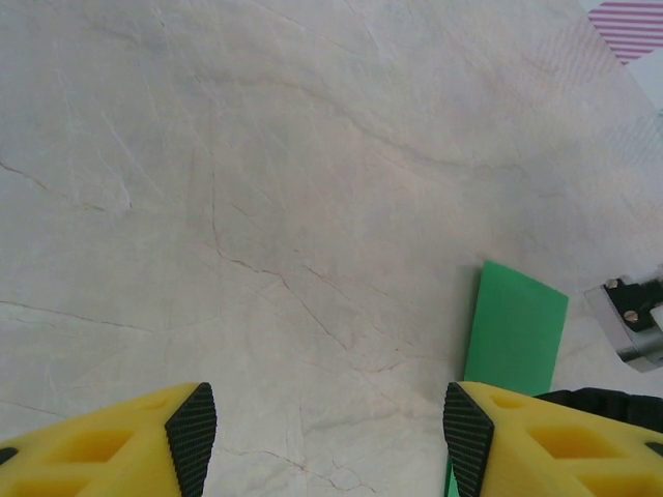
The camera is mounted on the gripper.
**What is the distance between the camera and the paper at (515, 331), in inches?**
12.4 in

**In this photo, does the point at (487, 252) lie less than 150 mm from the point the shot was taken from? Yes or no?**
no

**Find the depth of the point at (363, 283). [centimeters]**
25.3 cm

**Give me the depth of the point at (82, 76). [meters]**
0.190 m

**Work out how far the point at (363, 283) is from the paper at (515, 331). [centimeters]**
14.6 cm

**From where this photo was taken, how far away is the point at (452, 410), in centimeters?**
8.9 cm

